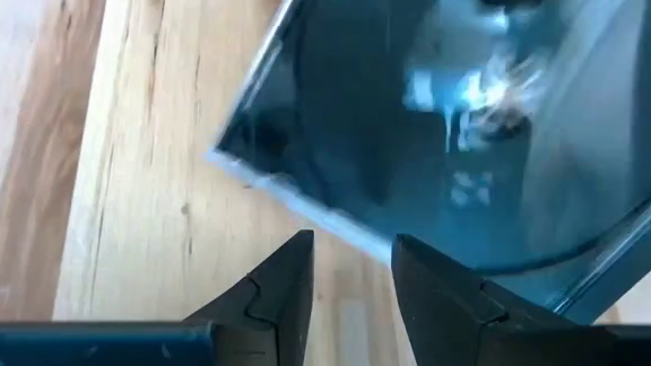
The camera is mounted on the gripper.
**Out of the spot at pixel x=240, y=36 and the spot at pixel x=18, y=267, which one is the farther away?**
The spot at pixel x=240, y=36.

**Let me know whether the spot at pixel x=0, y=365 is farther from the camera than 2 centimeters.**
Yes.

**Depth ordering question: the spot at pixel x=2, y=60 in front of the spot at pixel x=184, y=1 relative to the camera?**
Yes.

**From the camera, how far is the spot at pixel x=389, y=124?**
13.6 centimeters.

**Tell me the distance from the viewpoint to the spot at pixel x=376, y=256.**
12.9 centimeters.

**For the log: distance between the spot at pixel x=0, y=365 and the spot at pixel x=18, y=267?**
7.6 centimeters.

